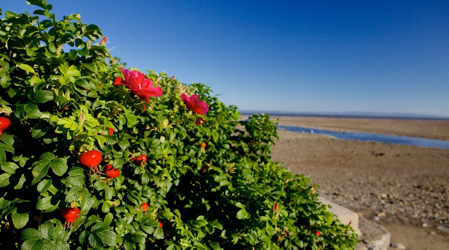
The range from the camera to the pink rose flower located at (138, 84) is 44.5 cm.
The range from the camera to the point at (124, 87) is 46.1 cm.
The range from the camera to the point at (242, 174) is 58.8 cm.
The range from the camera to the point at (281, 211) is 51.7 cm.
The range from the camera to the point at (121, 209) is 46.8 cm.
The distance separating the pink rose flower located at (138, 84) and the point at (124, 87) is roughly 3.2 cm.
